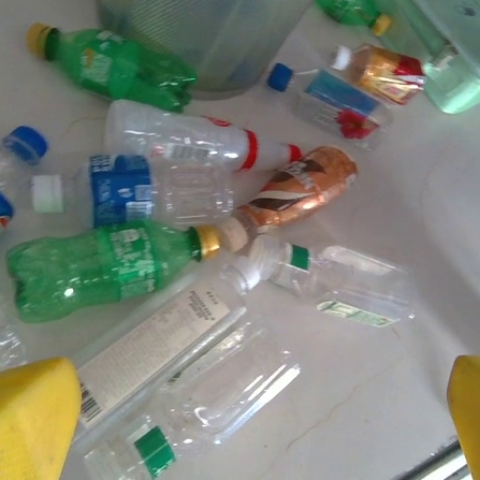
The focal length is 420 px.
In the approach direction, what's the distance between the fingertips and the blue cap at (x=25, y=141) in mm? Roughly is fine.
269 mm.

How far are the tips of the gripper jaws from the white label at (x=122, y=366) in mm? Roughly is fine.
217 mm.

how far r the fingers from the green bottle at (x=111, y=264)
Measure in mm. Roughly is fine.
238 mm.

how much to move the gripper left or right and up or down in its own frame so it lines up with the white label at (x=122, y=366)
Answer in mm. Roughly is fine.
Left: 92 mm, down: 137 mm.

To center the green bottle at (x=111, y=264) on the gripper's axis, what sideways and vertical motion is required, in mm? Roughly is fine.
Left: 108 mm, down: 89 mm.

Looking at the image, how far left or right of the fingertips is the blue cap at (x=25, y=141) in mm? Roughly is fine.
Left: 194 mm.

